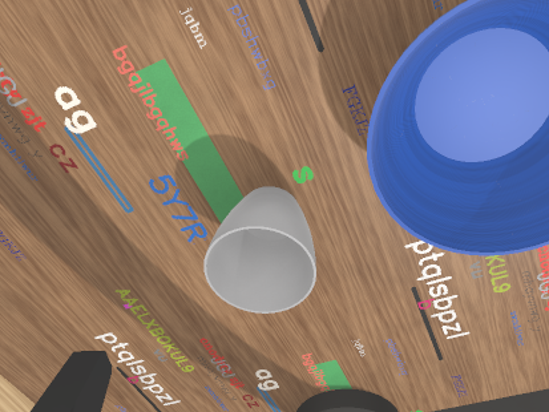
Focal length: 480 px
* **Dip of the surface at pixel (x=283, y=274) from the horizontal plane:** 80°
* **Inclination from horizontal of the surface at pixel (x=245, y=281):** 82°
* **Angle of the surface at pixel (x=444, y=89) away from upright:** 90°
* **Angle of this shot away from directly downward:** 33°
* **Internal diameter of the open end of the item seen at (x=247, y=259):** 5.5 cm
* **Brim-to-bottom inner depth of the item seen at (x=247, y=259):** 5.2 cm
